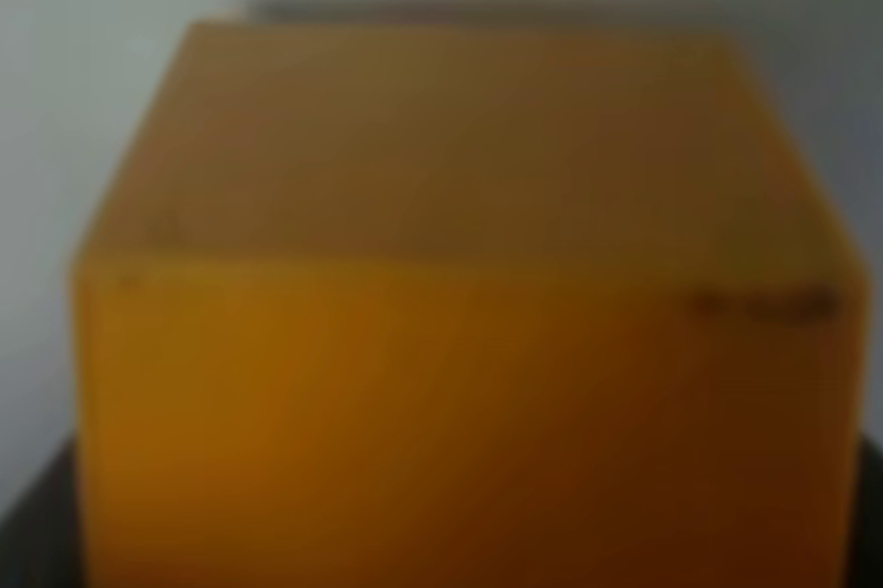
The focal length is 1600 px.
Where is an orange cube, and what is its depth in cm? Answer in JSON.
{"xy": [472, 325], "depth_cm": 8.7}
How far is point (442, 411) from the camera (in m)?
0.09
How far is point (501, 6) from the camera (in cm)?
13.2
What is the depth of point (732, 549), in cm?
8.9
